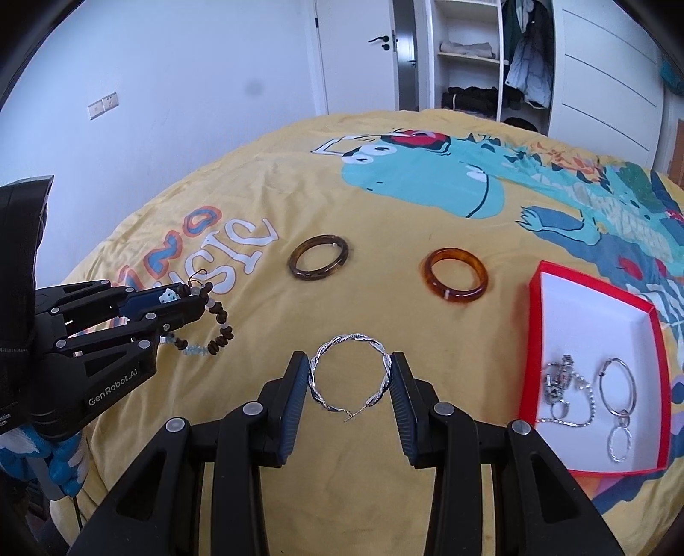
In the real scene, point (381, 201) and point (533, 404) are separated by 34 cm, point to point.
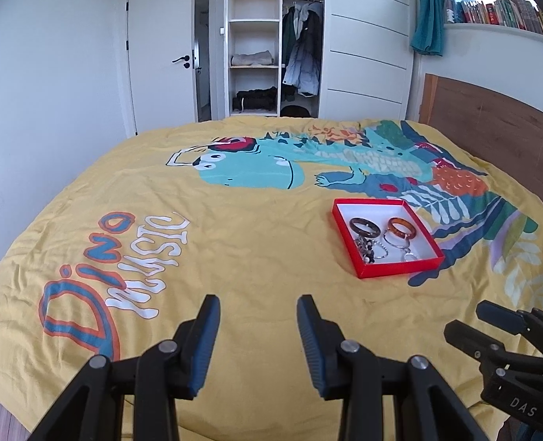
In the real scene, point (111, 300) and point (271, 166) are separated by 60 cm, point to point.
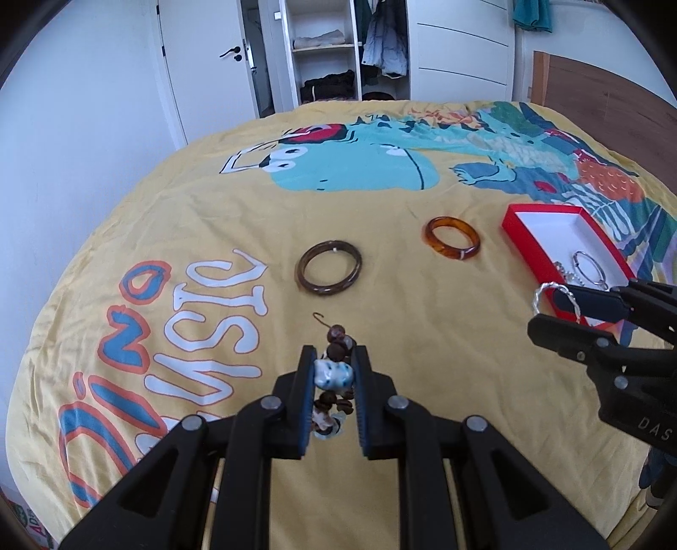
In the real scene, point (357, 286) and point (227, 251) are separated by 17 cm, point to point.
